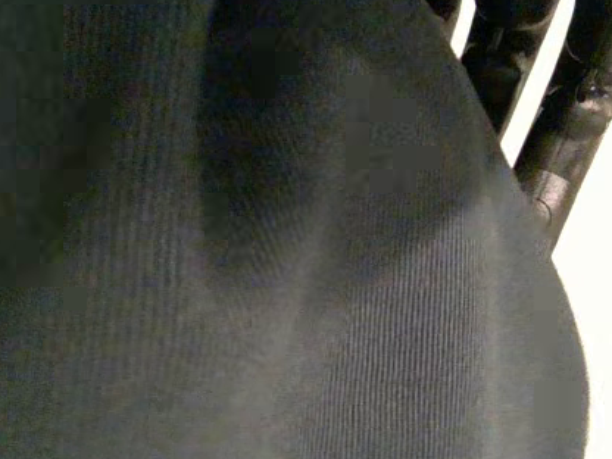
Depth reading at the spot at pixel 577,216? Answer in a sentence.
The z-distance from the camera to the spot at pixel 577,216 is 535mm.

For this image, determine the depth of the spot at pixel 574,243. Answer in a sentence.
The image puts the spot at pixel 574,243 at a depth of 538mm.

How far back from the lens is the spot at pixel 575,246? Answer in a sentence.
In this image, the depth of the spot at pixel 575,246 is roughly 538mm.

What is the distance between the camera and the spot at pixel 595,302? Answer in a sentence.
The spot at pixel 595,302 has a depth from the camera of 532mm.

